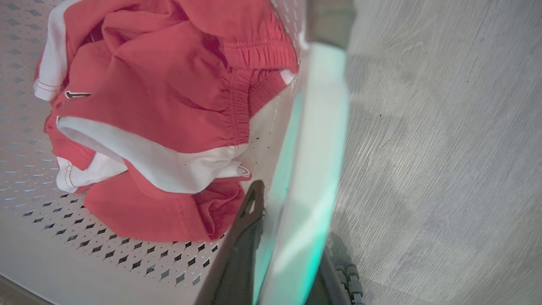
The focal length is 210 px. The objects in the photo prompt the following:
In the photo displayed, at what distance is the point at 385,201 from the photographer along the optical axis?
0.350m

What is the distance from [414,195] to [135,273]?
15.39 inches

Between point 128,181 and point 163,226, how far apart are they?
53mm

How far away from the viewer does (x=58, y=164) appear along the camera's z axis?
0.701 ft

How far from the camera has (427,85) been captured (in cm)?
30.1

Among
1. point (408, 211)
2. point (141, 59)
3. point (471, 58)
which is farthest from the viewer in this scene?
point (408, 211)

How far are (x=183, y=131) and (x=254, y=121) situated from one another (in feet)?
0.236

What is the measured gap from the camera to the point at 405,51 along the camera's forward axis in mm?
298

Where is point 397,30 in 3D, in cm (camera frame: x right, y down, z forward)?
(18.6, -17.4, 29.4)

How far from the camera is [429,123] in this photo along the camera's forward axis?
12.25 inches

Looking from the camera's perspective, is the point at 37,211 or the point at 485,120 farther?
the point at 485,120

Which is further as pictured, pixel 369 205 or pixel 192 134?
pixel 369 205

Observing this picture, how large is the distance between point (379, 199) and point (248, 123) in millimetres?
280

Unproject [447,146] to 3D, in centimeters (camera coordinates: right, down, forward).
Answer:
(27.4, -0.7, 31.2)

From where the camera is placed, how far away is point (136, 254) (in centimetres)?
18.5

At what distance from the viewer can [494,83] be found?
0.925 feet

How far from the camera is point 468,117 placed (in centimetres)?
29.8

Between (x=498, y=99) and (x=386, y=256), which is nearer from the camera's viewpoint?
(x=498, y=99)

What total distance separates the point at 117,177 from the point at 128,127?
0.208ft

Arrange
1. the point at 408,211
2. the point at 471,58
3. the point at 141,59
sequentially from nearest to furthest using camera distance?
1. the point at 141,59
2. the point at 471,58
3. the point at 408,211

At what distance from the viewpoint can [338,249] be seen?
38.3 centimetres

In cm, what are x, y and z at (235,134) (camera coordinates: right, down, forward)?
(-3.1, -1.5, 19.2)

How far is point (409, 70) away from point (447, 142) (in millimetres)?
127
